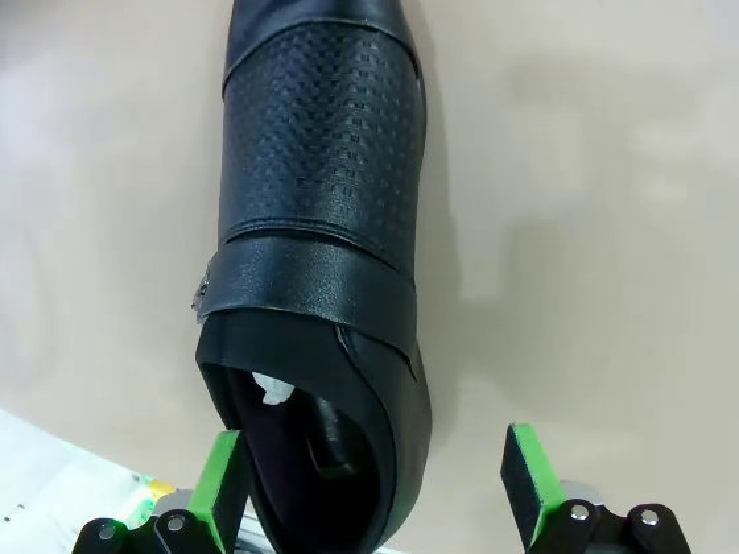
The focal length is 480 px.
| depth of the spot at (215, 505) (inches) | 4.0 |
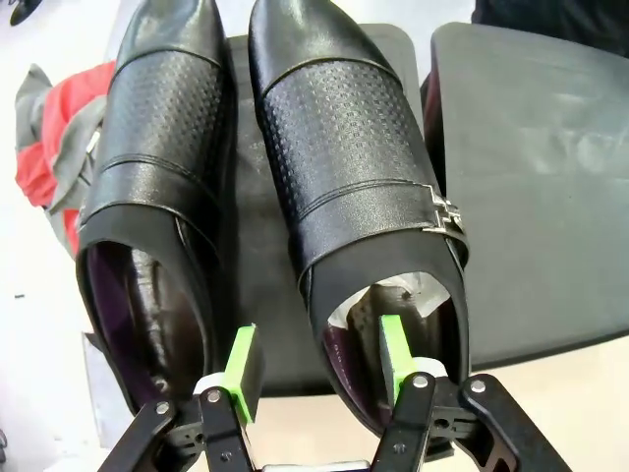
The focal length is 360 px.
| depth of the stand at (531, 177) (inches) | 8.6 |
